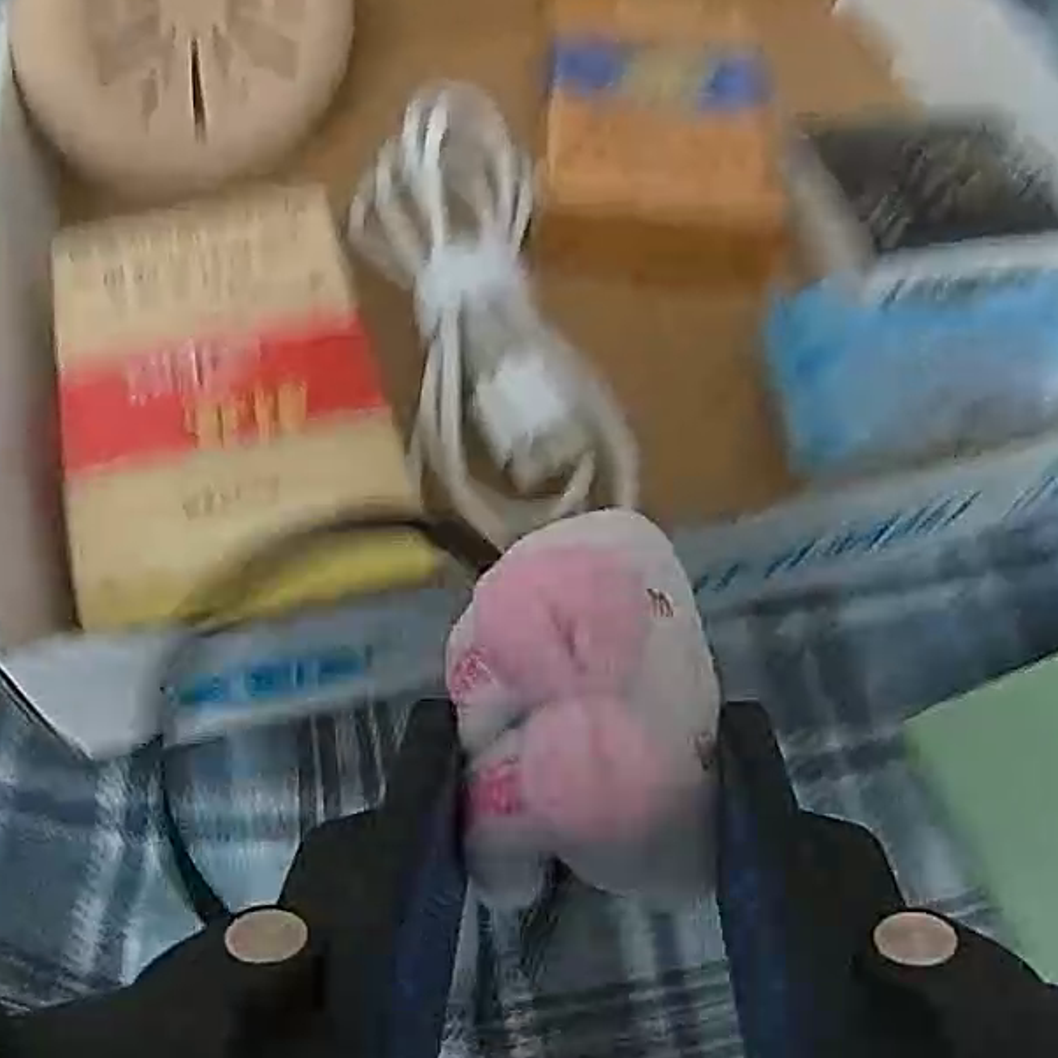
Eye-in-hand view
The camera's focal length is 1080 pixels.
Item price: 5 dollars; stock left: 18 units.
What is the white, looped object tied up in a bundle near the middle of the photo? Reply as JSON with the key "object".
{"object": "cable"}

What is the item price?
5 dollars

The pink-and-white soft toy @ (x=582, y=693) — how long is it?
4.1 centimeters, roughly.

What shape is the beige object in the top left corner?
It is round, like a disc.

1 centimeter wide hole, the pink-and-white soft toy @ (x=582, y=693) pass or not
No.

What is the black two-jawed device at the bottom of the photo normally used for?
It is used for gripping and picking up objects.

